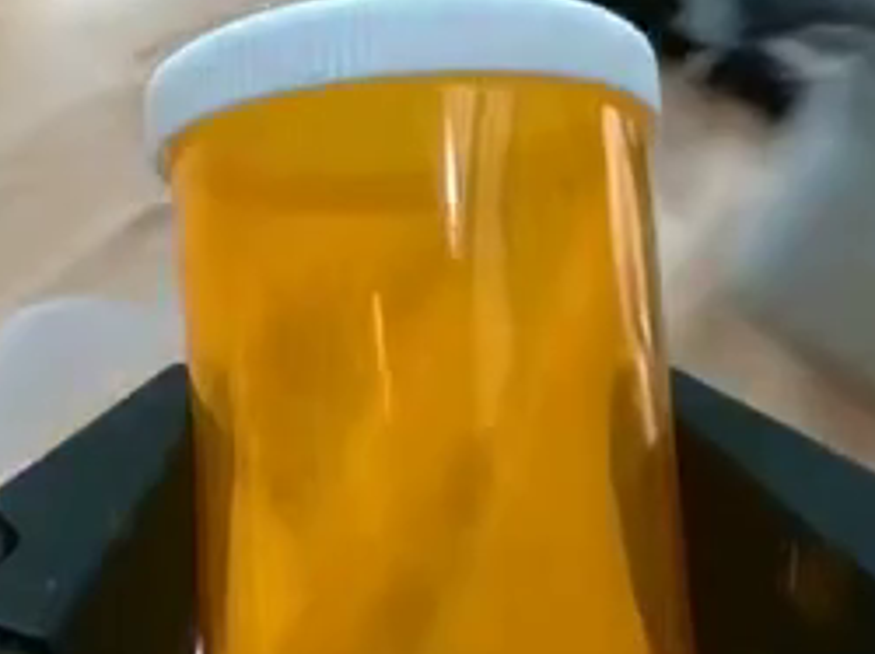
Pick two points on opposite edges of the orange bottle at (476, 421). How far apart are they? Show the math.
Physical size ≈ 3.5 cm
Edge pixels: (198, 440), (662, 409)
Apparent size = sqrt((662 - 198)^2 + (440 - 409)^2) = 465 px
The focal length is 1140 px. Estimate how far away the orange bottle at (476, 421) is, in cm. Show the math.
Distance from the camera = focal length * physical size / apparent size = 1140 * 3.5 / 465 = 8.6 cm
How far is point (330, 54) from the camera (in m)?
0.082
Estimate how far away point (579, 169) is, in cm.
8.2
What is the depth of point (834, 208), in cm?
44.0
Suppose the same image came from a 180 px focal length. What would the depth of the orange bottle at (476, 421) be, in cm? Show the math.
Distance from the camera = focal length * physical size / apparent size = 180 * 3.5 / 465 = 1.4 cm
